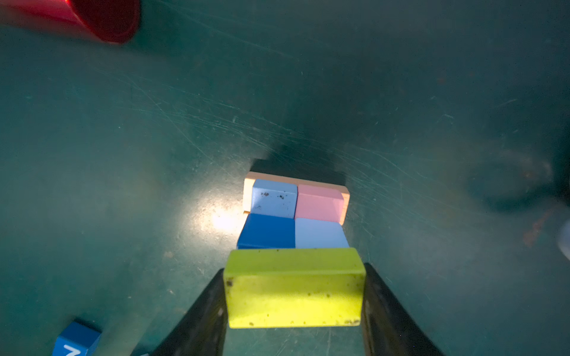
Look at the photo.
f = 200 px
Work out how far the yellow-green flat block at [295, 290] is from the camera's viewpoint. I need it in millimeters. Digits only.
84
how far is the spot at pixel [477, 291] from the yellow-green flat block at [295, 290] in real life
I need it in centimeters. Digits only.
19.5
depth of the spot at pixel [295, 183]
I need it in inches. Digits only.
5.6
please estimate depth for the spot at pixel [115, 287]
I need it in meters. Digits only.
0.189
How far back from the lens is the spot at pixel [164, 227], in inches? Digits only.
6.7
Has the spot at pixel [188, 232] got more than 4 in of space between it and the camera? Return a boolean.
True
